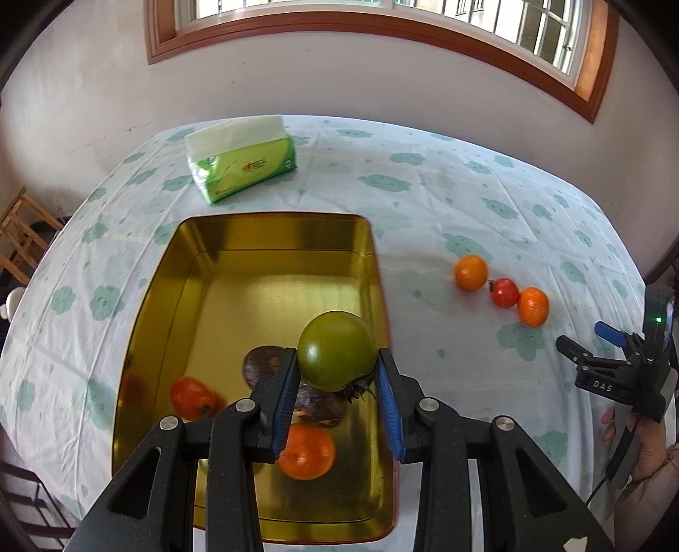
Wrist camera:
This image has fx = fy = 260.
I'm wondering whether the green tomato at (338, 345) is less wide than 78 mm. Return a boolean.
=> true
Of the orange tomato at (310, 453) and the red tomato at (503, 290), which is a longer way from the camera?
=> the red tomato
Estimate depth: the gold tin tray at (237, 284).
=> 228 mm
